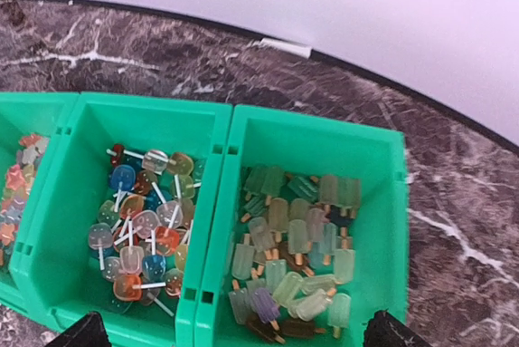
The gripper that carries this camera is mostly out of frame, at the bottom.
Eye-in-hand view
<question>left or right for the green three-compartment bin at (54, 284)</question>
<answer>Left</answer>
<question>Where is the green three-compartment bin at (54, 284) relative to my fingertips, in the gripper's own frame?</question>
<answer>Left by 5.2 inches; down by 2.5 inches; forward by 2.9 inches</answer>
